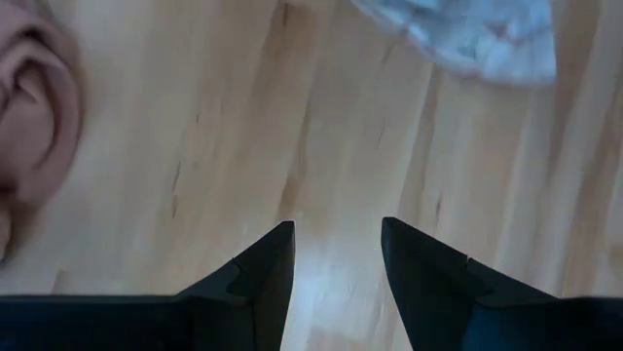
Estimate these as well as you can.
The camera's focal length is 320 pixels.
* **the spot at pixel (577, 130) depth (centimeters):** 26.2
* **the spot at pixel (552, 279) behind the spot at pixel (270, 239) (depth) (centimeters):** 16.8
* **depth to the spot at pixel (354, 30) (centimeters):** 24.4
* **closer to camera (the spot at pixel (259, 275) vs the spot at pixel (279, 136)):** spot at pixel (259, 275)
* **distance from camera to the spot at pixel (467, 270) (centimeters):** 6.8
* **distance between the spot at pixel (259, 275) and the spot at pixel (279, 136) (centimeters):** 17.7
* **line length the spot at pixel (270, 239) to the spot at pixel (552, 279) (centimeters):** 27.4
